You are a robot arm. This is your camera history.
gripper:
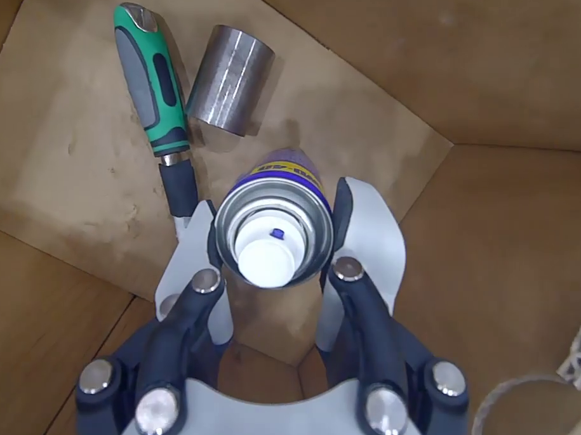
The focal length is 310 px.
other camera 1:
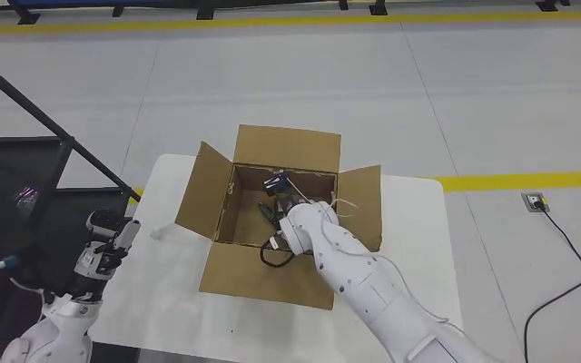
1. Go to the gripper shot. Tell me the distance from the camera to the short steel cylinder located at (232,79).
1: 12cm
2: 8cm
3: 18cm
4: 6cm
3: 18cm
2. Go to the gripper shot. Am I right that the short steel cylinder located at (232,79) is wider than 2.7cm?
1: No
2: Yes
2: Yes
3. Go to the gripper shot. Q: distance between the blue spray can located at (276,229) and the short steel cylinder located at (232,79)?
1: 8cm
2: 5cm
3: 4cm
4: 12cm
4: 12cm
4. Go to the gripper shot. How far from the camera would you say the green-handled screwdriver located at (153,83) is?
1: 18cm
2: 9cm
1: 18cm
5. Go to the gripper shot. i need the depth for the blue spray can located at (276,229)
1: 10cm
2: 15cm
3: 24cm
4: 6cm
1: 10cm
